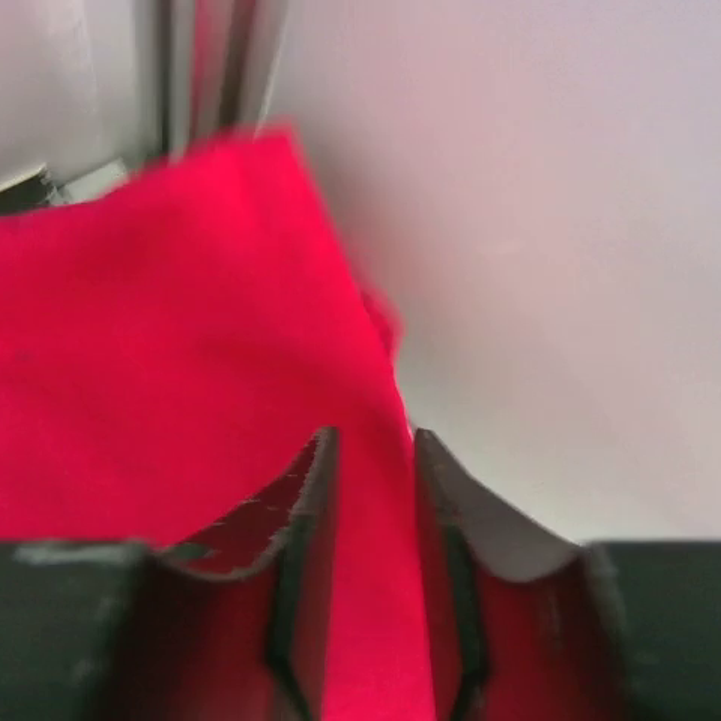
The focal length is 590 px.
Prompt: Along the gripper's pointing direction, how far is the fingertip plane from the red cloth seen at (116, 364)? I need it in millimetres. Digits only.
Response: 40

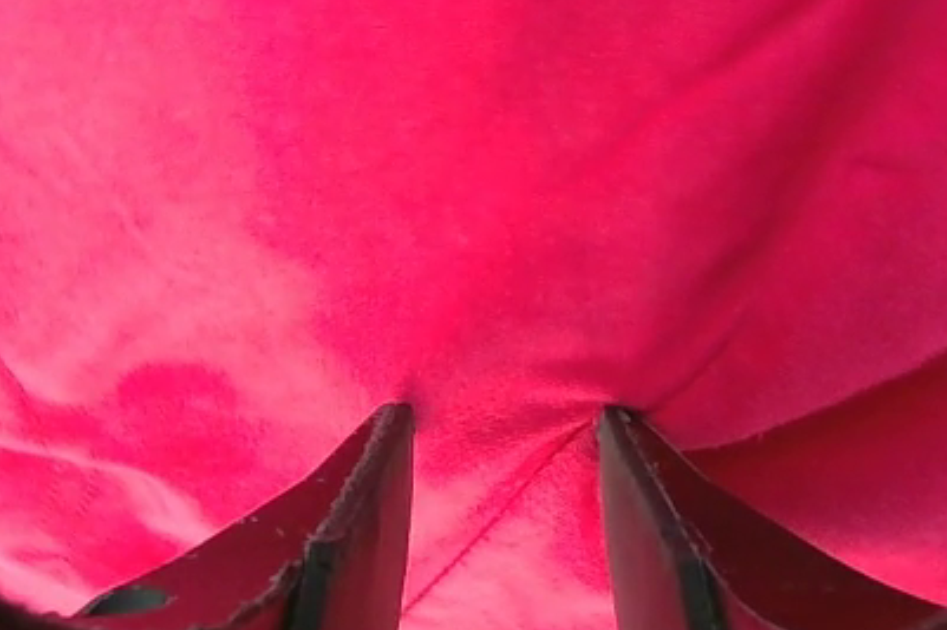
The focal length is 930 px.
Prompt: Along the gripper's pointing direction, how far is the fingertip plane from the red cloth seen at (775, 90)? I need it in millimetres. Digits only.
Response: 13

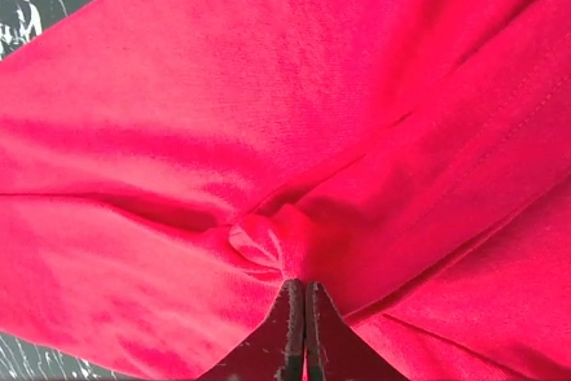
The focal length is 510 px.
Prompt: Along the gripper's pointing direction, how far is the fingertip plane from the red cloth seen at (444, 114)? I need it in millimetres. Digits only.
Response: 31

